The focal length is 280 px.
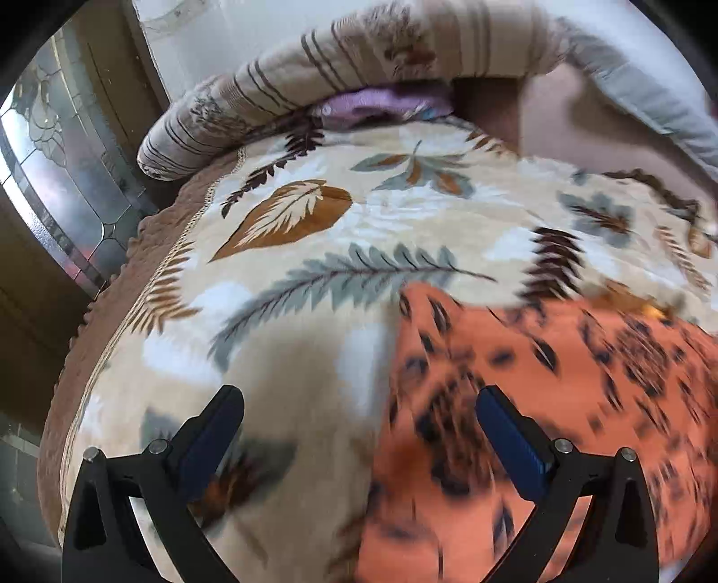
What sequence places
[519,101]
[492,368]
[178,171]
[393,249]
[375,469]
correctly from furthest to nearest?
[178,171], [519,101], [393,249], [492,368], [375,469]

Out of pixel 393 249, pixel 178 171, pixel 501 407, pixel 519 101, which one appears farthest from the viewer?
pixel 178 171

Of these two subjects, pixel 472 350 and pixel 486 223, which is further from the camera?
pixel 486 223

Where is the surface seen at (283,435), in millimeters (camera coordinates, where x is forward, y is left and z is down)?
(167, 50, 85)

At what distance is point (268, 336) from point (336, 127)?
337 millimetres

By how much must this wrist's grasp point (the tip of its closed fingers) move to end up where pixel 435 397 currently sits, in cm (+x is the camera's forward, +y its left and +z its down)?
(0.9, -4.2, 1.3)

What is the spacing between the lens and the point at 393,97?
0.306 m

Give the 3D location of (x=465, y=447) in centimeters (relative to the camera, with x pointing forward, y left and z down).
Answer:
(12.7, -5.8, 7.5)

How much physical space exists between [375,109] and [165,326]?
1.269 ft

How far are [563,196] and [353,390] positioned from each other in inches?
14.51

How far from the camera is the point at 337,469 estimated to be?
151 millimetres

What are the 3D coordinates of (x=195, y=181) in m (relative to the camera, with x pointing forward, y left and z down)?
(0.393, 0.291, -0.228)

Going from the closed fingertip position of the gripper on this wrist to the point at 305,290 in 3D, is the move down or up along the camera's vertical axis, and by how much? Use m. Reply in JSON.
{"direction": "up", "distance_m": 0.050}

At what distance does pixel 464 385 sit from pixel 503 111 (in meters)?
0.451

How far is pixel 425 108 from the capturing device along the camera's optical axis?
1.082 ft

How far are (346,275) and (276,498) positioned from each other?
184 millimetres

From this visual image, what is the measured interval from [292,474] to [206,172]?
0.496 metres

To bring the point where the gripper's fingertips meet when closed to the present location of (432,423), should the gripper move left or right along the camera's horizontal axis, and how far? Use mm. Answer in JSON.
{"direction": "right", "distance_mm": 40}

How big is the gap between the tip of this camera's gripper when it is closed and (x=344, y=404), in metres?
0.055

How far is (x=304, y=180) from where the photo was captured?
1.074 ft

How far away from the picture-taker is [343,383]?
0.185 metres

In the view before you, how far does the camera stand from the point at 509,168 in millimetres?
311

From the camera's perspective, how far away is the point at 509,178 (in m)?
0.299

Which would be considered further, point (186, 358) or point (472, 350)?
point (186, 358)

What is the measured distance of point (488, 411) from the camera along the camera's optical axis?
94 millimetres

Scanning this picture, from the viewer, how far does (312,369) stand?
0.633 ft

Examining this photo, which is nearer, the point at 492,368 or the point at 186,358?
the point at 492,368
